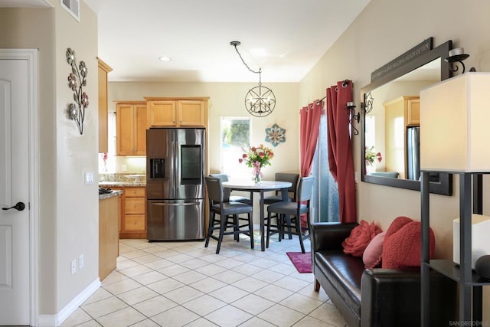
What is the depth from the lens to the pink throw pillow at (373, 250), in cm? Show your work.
Edge pixels: (377, 234), (371, 268)
Real size across the line of sight ≈ 25.9 cm
Size in the image = √((377 - 371)² + (268 - 234)²) = 35 px
Focal length ≈ 290 px
Distance = focal length · real size / size in the image = 290 · 25.9 / 35 = 214.6 cm
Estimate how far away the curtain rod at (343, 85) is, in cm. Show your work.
Edge pixels: (316, 101), (349, 79)
Real size across the line of sight ≈ 44.4 cm
Size in the image = √((349 - 316)² + (101 - 79)²) = 40 px
Distance = focal length · real size / size in the image = 290 · 44.4 / 40 = 321.9 cm
